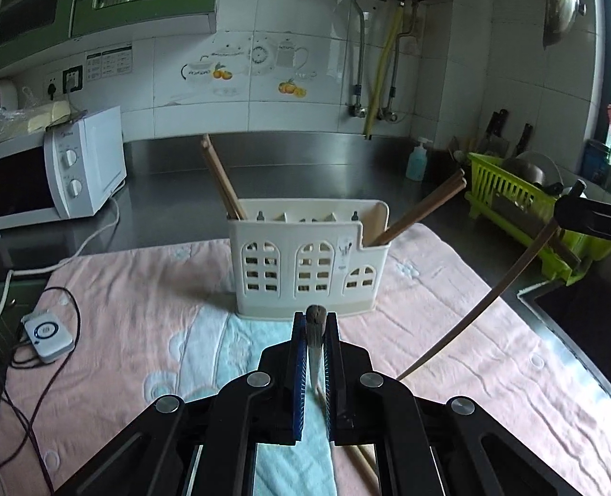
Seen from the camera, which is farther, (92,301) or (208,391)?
(92,301)

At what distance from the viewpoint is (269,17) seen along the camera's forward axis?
2.482ft

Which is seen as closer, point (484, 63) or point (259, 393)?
point (259, 393)

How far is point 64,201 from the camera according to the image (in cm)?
54.8

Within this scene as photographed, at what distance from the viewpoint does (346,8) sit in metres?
0.786

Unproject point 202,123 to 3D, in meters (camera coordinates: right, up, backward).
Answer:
(-0.353, 0.420, -0.901)

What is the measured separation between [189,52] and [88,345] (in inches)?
35.01

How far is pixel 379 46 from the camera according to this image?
890mm

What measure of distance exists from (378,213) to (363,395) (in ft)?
1.073

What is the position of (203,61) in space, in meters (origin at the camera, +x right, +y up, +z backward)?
(-0.341, 0.608, -0.784)

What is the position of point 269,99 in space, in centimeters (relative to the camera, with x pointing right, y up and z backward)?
(-12.7, 51.0, -92.2)

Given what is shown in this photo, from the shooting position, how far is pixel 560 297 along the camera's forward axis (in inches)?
18.41

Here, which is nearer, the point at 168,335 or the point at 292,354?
the point at 292,354

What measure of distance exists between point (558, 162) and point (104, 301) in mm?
1234

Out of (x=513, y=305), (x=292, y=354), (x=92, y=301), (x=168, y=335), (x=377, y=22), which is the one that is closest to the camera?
(x=292, y=354)

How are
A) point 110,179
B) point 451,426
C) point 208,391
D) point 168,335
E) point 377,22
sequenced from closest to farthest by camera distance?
point 451,426 < point 208,391 < point 168,335 < point 110,179 < point 377,22

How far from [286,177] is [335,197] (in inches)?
8.16

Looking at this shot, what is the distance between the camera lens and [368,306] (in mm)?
402

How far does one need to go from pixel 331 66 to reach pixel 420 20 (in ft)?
1.454

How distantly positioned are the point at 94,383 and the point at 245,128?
0.905 meters

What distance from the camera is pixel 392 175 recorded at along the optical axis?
1.046 metres

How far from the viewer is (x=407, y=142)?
112.0 cm

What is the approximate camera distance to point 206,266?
0.469m
